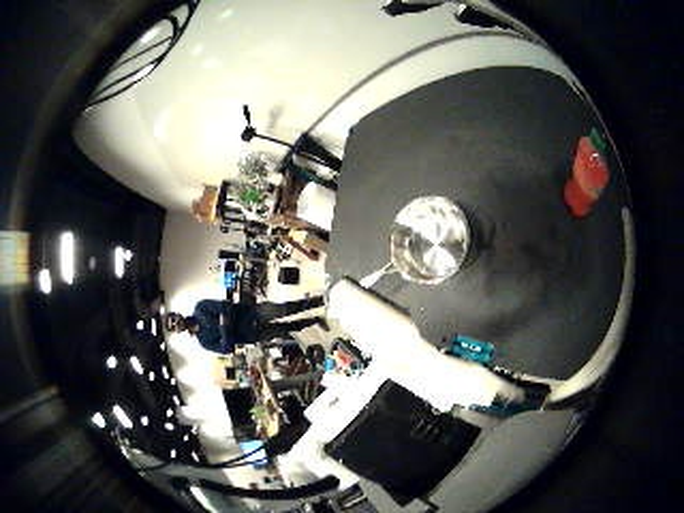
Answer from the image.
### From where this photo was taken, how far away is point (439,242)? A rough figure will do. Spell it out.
thirty-six centimetres

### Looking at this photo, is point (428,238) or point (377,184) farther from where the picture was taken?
point (377,184)

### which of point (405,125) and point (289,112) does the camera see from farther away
point (289,112)

